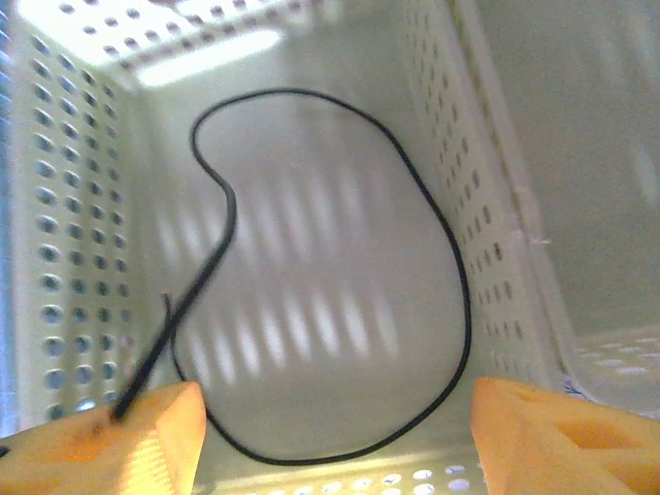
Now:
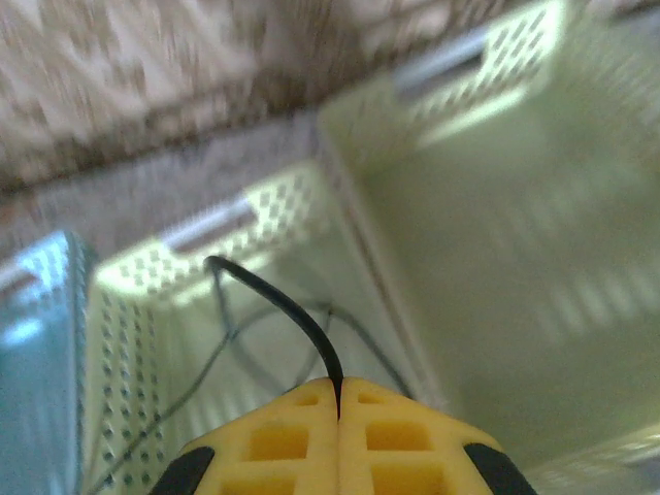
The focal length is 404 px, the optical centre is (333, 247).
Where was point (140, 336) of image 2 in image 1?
[94, 112]
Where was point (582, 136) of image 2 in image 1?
out of view
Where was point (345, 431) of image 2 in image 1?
on the gripper
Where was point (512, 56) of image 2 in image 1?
out of view
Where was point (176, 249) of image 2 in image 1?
out of view
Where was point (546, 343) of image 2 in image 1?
[638, 200]
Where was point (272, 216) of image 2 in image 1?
out of view
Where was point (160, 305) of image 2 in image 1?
[122, 77]
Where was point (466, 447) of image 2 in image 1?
on the gripper
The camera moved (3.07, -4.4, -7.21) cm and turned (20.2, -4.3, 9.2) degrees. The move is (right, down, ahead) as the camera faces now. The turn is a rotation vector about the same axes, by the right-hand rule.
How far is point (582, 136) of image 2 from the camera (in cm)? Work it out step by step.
Same point in image 1: out of view, so can't triangulate
Depth ~ 32.2 cm
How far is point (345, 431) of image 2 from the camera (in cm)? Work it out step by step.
Same point in image 1: it moves with the camera, so can't triangulate
Depth ~ 6.7 cm
